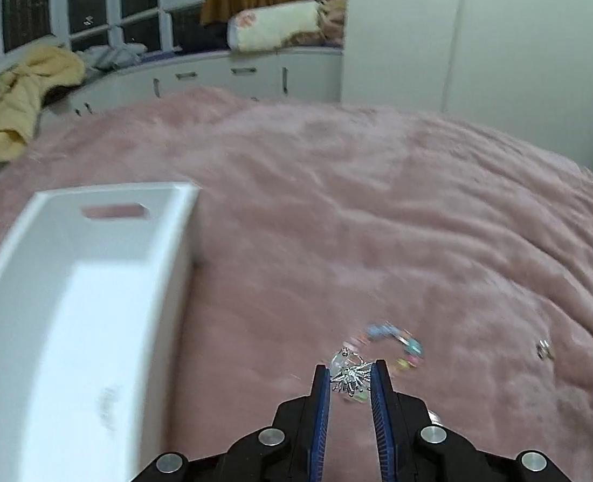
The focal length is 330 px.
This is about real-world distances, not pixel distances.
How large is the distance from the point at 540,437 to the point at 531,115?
4.360ft

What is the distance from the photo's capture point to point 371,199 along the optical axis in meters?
0.42

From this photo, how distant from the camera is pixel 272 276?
32.4cm

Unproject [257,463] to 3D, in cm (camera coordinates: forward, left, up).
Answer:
(6.1, 1.0, -4.8)

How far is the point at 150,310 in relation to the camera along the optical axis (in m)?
0.19

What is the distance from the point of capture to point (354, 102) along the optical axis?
117.8 cm

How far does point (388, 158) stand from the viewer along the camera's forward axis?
1.653 feet

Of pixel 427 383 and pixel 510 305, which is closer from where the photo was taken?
pixel 427 383

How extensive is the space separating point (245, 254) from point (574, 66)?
141.0cm

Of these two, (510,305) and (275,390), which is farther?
(510,305)

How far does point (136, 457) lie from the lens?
12.8 centimetres

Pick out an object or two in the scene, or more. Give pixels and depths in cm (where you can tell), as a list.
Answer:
- white storage box [72, 350]: 25.4 cm
- colourful bead bracelet [398, 345]
- small ring [545, 349]

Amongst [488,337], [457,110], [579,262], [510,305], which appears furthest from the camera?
[457,110]

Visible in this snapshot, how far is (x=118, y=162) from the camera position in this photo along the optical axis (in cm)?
48.6

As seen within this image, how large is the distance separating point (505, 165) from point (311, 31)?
1.22 meters

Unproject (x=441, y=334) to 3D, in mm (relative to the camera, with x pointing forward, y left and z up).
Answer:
(261, -126, -80)

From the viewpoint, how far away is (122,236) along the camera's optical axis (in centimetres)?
31.3

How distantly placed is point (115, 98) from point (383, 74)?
1598mm
